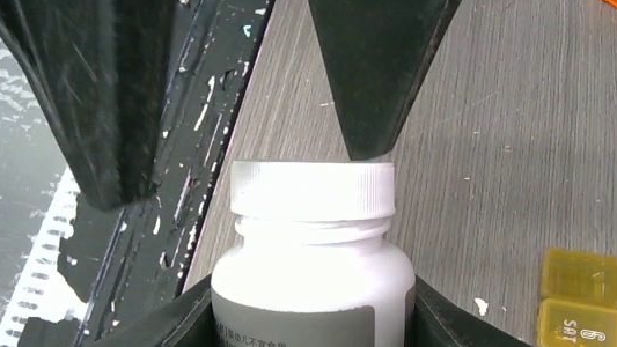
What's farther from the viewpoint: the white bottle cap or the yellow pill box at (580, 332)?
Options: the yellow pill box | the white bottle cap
the yellow pill box

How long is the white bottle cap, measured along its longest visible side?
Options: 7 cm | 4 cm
4 cm

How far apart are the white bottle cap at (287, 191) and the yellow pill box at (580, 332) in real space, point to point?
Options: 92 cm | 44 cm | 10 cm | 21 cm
21 cm

